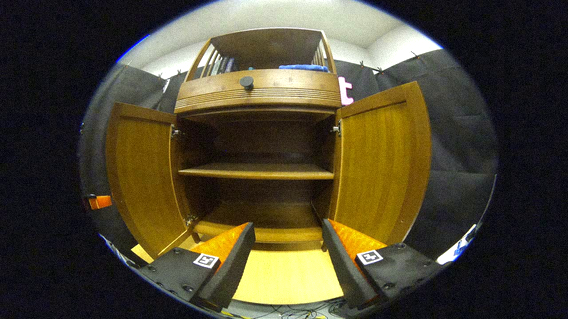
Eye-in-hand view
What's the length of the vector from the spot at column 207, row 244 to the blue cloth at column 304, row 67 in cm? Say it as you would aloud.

Fifty-eight centimetres.

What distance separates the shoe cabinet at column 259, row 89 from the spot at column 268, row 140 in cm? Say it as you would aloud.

Thirty-seven centimetres.

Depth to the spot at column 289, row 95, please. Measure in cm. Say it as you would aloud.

Thirty-seven centimetres.

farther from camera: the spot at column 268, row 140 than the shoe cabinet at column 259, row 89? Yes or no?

Yes.

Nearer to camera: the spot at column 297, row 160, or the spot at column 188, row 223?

The spot at column 188, row 223.

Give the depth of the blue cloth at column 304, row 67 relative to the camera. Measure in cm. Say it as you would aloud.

Forty centimetres.

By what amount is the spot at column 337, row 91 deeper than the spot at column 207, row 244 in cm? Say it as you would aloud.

Twenty-nine centimetres.

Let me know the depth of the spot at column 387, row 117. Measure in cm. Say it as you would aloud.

Twenty centimetres.

